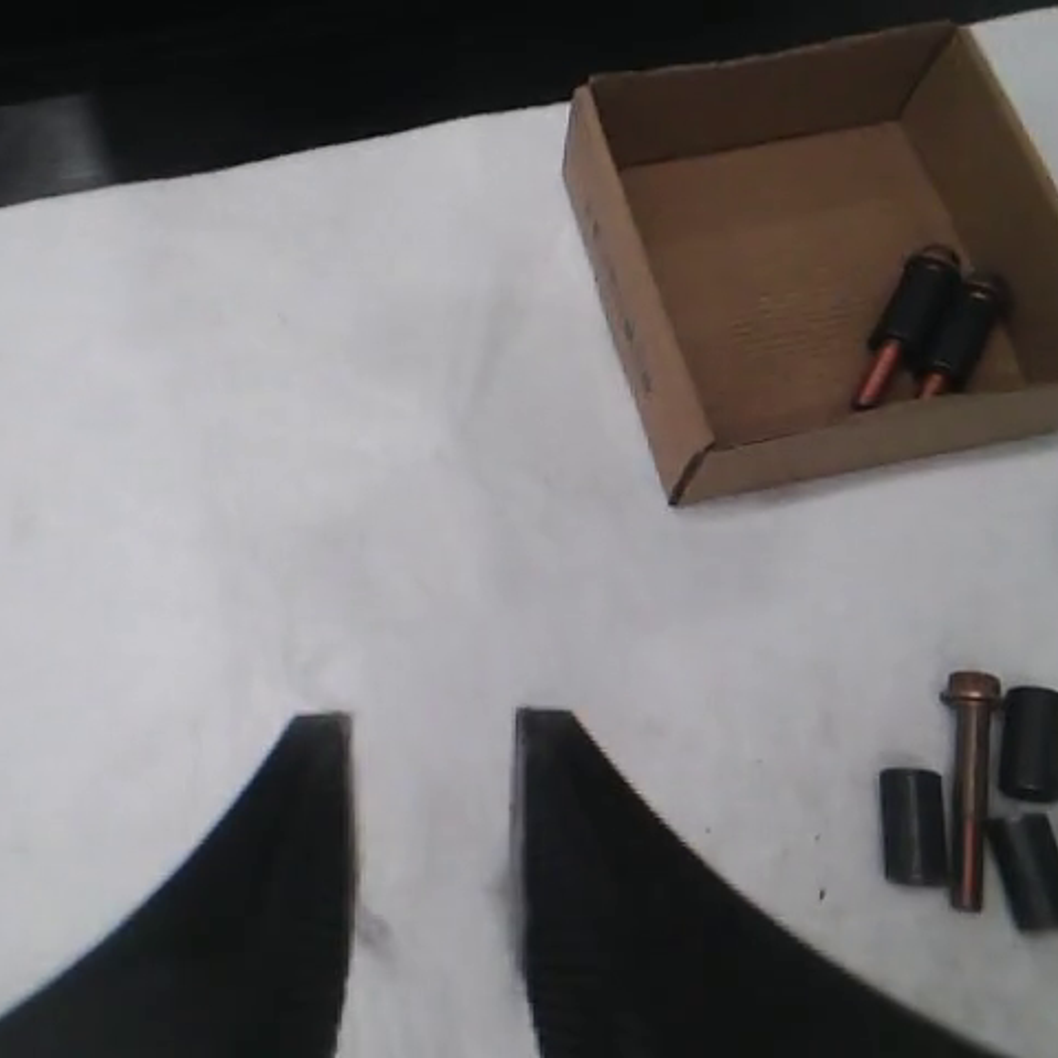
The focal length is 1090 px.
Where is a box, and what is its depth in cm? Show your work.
Position in the image: (862, 448)
Edge pixels: (804, 50), (888, 465)
Size in pixels = sqrt((888 - 804)^2 + (465 - 50)^2) = 423 px
Actual size ≈ 15.8 cm
Depth = focal length * actual size / size in pixels = 1090 * 15.8 / 423 = 40.7 cm
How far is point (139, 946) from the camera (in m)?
0.073
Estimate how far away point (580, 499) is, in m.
0.394
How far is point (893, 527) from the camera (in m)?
0.390
